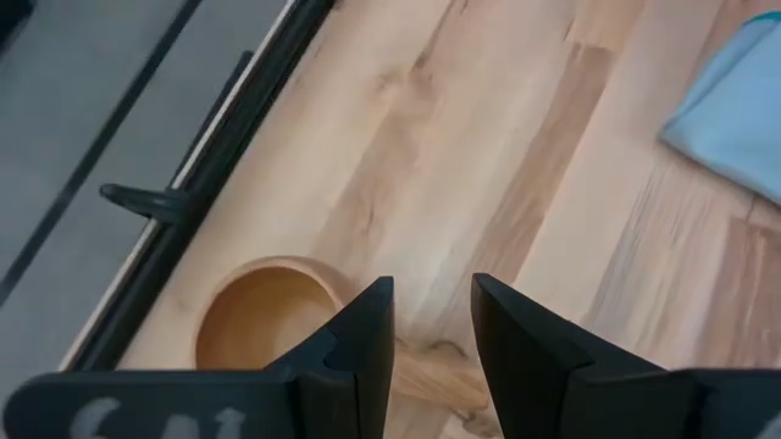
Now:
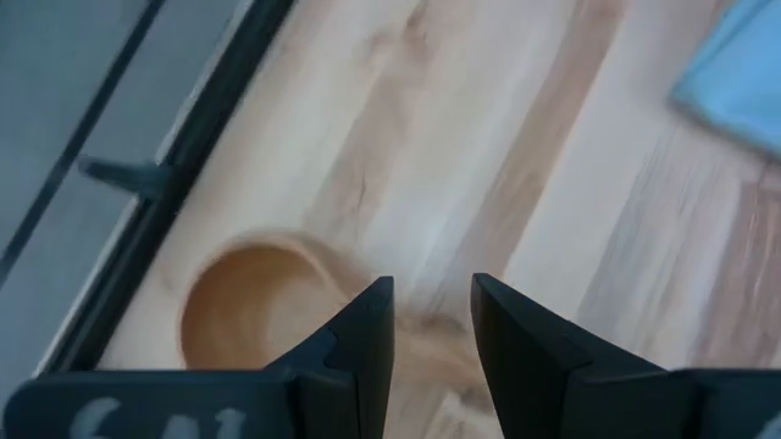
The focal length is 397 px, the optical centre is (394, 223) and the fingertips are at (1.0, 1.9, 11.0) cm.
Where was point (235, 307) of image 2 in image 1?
[248, 326]
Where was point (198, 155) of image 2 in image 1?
[215, 182]
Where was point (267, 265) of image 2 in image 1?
[280, 285]
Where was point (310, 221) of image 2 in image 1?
[320, 247]
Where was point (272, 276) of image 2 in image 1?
[284, 296]
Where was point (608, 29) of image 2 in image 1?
[603, 72]
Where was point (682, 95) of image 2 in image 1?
[671, 137]
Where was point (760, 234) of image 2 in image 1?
[750, 266]
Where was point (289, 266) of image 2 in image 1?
[301, 287]
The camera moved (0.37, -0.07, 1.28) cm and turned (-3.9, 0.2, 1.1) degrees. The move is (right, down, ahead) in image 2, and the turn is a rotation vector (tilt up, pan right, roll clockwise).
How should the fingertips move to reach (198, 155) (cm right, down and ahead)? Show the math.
Match in image 1: (215, 182)
Lens distortion: small
Without the rotation = (215, 182) rotated by (3.9, -0.2, -1.1) degrees = (211, 158)
Parallax in x = 211 - 198 = 13 px
Pixels from centre = 211 - 394 = -183 px
Depth = (focal length * move right - pixels from centre * move ahead) / parallax = (397 * 0.37 - (-183) * 1.28) / 13 = (146.89 - (-234.24)) / 13 = 381.13 / 13 = 29.3 cm
Right of the camera: about -14.6 cm
Down from the camera: about -5.1 cm
From the fingertips = (right, down, depth) - fingertips = (-14.6, -5.1, 29.3) - (1.0, 1.9, 11.0) = (-15.6, -7.0, 18.3) cm
If I closed now, would that point be between the fingertips? no
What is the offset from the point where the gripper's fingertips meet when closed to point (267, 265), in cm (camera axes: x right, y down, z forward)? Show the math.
Match in image 1: (280, 285)
Lens distortion: small
Without the rotation = (280, 285) rotated by (3.9, -0.2, -1.1) degrees = (280, 260)
Parallax in x = 280 - 267 = 13 px
Pixels from centre = 280 - 394 = -114 px
Depth = (focal length * move right - pixels from centre * move ahead) / parallax = (397 * 0.37 - (-114) * 1.28) / 13 = (146.89 - (-145.92)) / 13 = 292.81 / 13 = 22.5 cm
Right of the camera = (x - centre x) * depth / focal length = (267 - 394) * 22.5 / 397 = -7.2 cm
Down from the camera = (y - centre y) * depth / focal length = (265 - 223) * 22.5 / 397 = 2.4 cm
From the fingertips = (right, down, depth) - fingertips = (-7.2, 2.4, 22.5) - (1.0, 1.9, 11.0) = (-8.2, 0.5, 11.5) cm
If I closed now, would that point be between the fingertips? no
